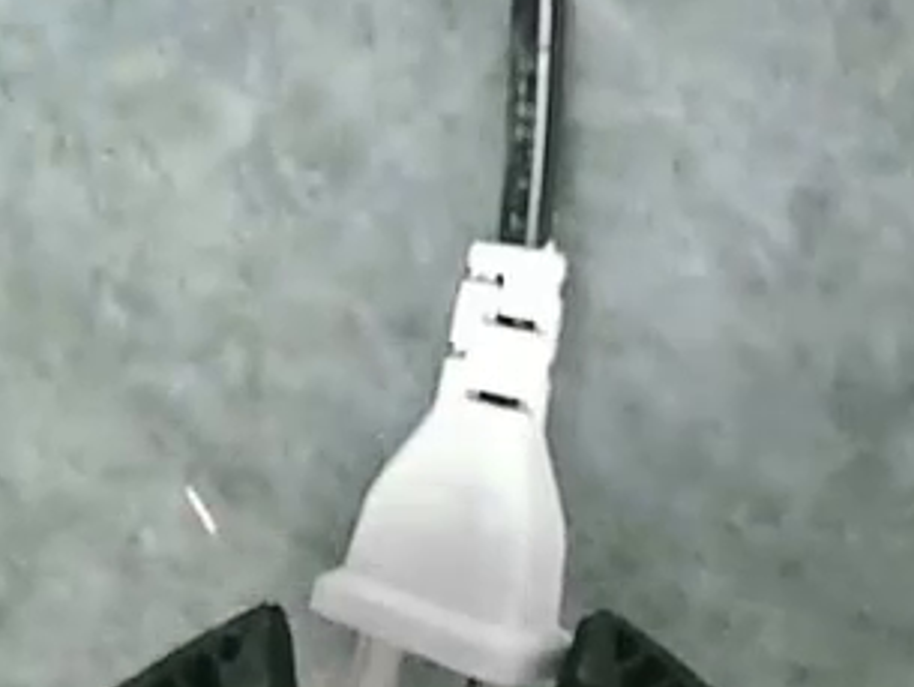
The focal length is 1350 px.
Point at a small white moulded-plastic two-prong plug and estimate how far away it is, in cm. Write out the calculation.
Position in the image: (448, 580)
Opposite edges: (379, 476), (561, 561)
Apparent size = √((561 − 379)² + (561 − 476)²) = 201 px
True size ≈ 2.0 cm
Distance = focal length × true size ÷ apparent size = 1350 × 2.0 ÷ 201 = 13.4 cm
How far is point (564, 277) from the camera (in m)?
0.130
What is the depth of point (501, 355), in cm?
13.0
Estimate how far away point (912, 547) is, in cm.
14.3
